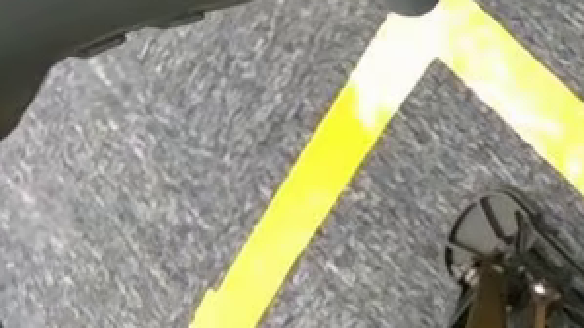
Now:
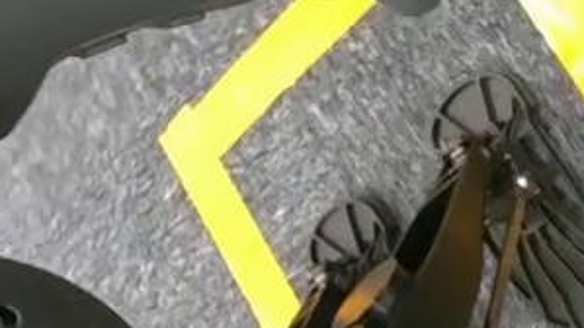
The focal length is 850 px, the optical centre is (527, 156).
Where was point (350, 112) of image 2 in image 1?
[365, 261]
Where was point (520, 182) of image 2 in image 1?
[537, 290]
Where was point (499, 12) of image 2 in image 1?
[485, 133]
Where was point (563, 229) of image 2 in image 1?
out of view
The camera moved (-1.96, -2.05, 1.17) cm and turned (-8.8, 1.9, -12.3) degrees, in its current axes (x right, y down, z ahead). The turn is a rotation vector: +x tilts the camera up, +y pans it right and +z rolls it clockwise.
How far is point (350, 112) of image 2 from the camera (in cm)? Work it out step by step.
Match in image 1: (365, 261)
Lens distortion: small
Without the rotation = (365, 261) rotated by (8.8, -1.9, 12.3) degrees = (332, 91)
Disparity in y = 91 - 112 = -21 px
Pixels from centre = 91 - 156 = -65 px
Depth = (focal length * move down - pixels from centre * move ahead) / disparity = (850 * (-2.05) - (-65) * 1.17) / (-21) = (-1742.5 - (-76.05)) / (-21) = -1666.45 / (-21) = 79.4 cm
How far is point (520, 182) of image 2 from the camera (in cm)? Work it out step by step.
Match in image 1: (537, 290)
Lens distortion: small
Without the rotation = (537, 290) rotated by (8.8, -1.9, 12.3) degrees = (494, 155)
Disparity in y = 155 - 182 = -27 px
Pixels from centre = 155 - 156 = -1 px
Depth = (focal length * move down - pixels from centre * move ahead) / disparity = (850 * (-2.05) - (-1) * 1.17) / (-27) = (-1742.5 - (-1.17)) / (-27) = -1741.33 / (-27) = 64.5 cm
